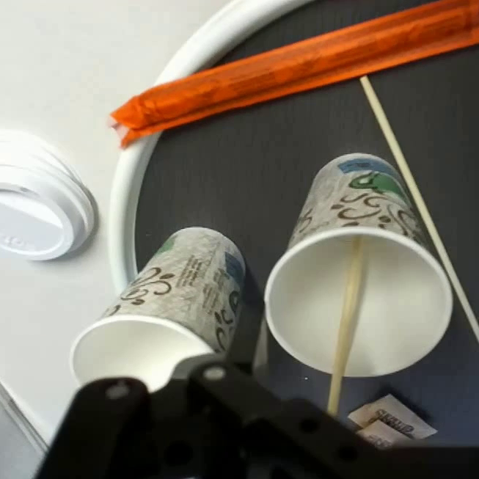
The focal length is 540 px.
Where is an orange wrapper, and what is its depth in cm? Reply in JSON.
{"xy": [436, 28], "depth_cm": 27.9}
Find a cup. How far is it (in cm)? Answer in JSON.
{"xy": [358, 204], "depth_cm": 24.7}
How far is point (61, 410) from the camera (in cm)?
52.9
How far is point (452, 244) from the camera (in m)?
0.358
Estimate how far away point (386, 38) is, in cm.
28.2
